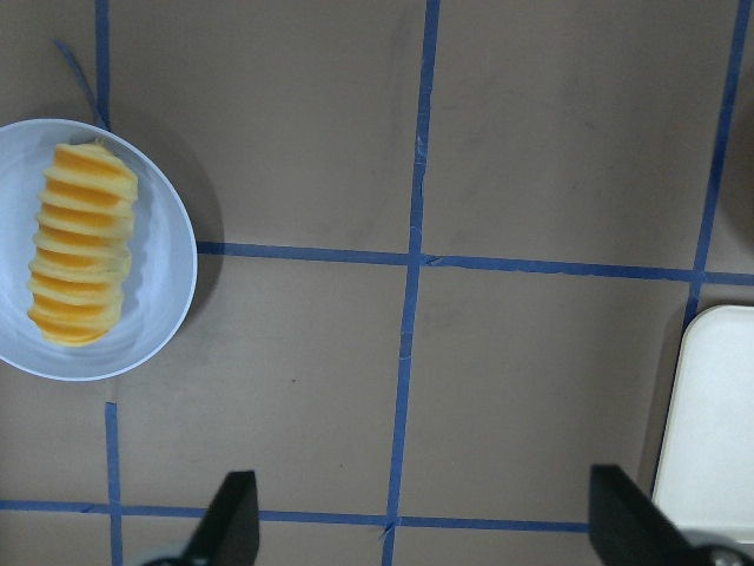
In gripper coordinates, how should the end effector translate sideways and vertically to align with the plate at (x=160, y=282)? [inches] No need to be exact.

Left by 7 inches / up by 1 inch

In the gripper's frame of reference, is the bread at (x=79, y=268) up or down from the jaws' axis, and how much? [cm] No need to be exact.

Up by 4 centimetres

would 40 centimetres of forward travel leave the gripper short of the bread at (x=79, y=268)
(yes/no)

No

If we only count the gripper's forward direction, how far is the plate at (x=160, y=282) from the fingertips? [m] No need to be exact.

0.28 metres

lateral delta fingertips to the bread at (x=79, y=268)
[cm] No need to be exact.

Left by 23 centimetres

